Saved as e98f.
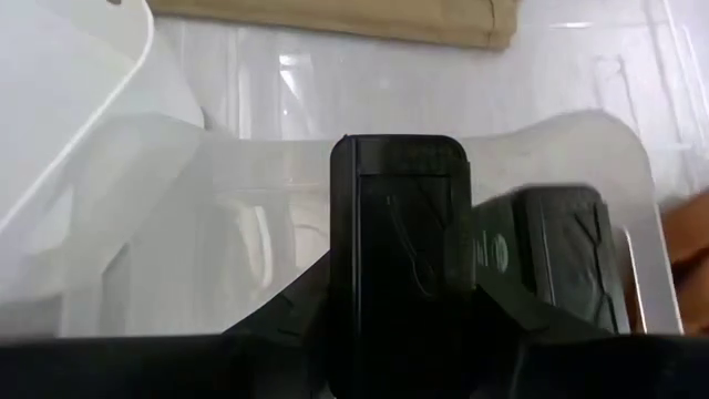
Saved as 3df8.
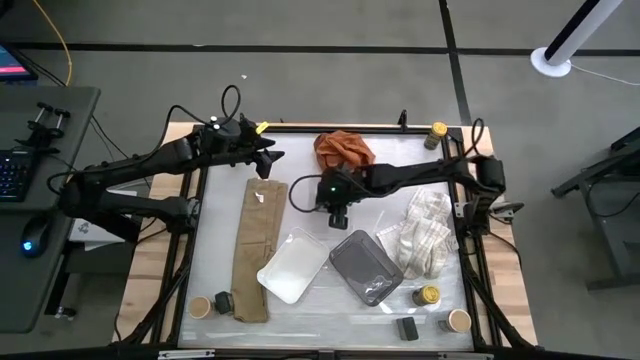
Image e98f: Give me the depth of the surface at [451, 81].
It's roughly 22.2 cm from the lens.

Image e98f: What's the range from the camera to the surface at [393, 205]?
Roughly 7.8 cm from the viewpoint.

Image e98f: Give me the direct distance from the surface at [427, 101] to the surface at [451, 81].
2.1 cm

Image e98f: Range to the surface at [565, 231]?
11.8 cm, roughly.

